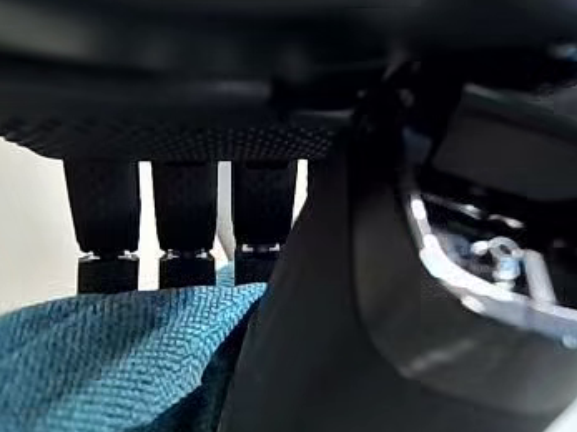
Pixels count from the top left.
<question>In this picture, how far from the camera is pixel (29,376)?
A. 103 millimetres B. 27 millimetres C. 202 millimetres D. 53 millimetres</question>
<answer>A.</answer>
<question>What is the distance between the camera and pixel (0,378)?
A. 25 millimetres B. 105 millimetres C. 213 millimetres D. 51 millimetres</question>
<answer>B.</answer>
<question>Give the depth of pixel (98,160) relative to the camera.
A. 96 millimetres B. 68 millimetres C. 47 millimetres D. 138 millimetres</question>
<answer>A.</answer>
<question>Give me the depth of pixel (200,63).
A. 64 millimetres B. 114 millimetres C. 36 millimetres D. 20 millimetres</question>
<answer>A.</answer>
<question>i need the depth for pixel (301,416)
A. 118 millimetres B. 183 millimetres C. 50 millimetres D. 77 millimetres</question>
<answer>D.</answer>
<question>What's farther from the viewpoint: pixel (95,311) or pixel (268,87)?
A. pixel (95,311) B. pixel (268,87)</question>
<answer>A.</answer>
